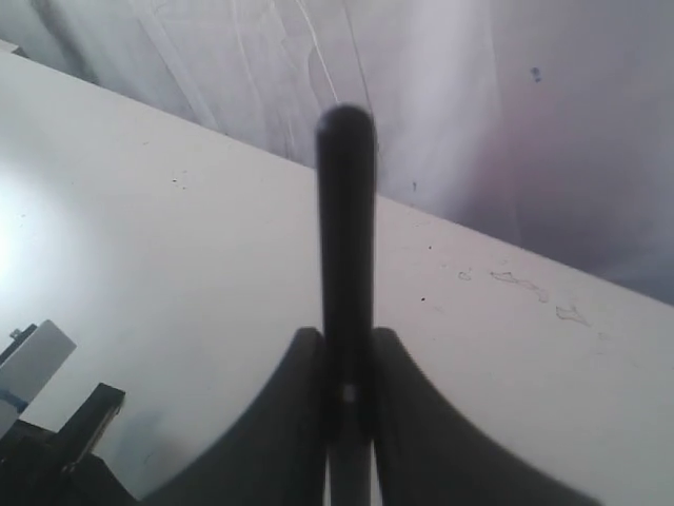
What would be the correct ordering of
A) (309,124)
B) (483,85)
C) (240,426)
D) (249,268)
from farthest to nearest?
1. (309,124)
2. (249,268)
3. (483,85)
4. (240,426)

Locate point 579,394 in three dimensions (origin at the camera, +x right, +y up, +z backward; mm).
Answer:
(143, -96, -306)

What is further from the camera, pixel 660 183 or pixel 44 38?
pixel 44 38

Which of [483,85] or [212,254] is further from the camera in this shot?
[212,254]

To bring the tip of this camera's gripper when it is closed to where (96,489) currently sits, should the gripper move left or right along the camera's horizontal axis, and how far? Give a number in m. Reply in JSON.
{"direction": "left", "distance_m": 0.133}

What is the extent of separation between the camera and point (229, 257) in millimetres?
461

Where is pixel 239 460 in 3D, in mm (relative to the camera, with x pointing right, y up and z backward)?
(-13, -31, -70)

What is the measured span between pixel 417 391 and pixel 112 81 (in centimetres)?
119.7

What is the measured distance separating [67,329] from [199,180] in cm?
18.8

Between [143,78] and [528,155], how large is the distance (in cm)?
79.0

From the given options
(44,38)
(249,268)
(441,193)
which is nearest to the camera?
(249,268)

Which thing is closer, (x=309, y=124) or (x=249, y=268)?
(x=249, y=268)

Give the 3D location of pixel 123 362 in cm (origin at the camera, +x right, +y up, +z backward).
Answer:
(-16.9, -10.5, -41.7)

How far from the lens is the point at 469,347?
344 mm

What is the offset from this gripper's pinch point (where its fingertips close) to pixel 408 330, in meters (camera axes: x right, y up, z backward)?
(0.049, -0.036, -0.244)

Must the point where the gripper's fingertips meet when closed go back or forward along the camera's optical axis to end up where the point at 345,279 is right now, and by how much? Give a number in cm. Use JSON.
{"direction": "back", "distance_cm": 2.4}

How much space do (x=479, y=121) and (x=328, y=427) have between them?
0.36 m

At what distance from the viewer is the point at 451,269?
0.39 metres

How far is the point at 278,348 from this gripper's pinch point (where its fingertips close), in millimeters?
273

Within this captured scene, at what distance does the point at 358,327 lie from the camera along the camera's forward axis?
0.326 feet

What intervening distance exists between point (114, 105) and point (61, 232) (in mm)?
234

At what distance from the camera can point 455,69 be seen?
1.335 feet

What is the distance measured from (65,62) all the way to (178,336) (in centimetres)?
108.9

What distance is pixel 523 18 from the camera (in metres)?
0.33

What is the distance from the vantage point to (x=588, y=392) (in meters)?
0.31

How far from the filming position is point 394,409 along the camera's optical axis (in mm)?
83

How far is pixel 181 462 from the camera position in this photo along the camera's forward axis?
34.8cm
